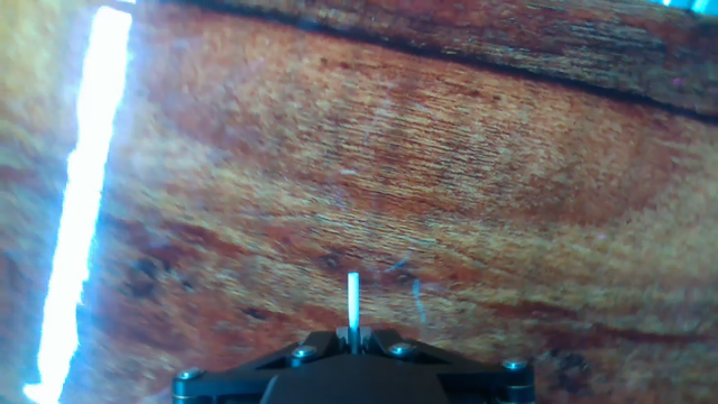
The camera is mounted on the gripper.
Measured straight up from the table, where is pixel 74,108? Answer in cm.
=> 0.0 centimeters
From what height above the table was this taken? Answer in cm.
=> 36.2 centimeters
